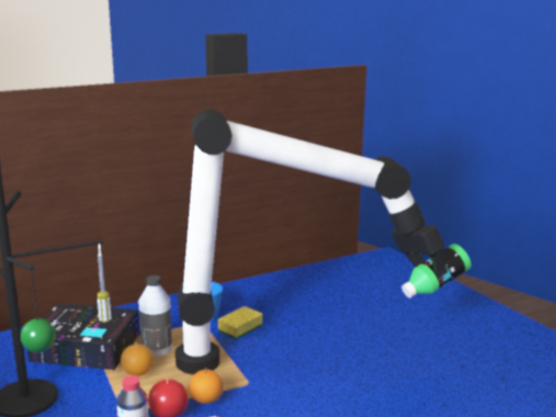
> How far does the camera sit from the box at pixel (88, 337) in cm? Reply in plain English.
The camera sees the box at pixel (88, 337) at a depth of 144 centimetres.
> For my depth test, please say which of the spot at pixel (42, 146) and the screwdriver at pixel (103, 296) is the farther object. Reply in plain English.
Out of the spot at pixel (42, 146) and the screwdriver at pixel (103, 296), the one further from the camera is the spot at pixel (42, 146).
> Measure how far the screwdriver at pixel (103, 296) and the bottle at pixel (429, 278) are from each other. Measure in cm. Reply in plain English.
Measured point to point, the screwdriver at pixel (103, 296) and the bottle at pixel (429, 278) are 67 centimetres apart.
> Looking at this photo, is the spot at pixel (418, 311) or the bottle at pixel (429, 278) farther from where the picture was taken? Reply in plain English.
Looking at the spot at pixel (418, 311) and the bottle at pixel (429, 278), the one further back is the spot at pixel (418, 311).
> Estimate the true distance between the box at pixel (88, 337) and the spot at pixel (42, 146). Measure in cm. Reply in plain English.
A straight line from the box at pixel (88, 337) to the spot at pixel (42, 146) would be 53 centimetres long.
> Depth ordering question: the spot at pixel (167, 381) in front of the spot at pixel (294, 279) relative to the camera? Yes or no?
Yes.
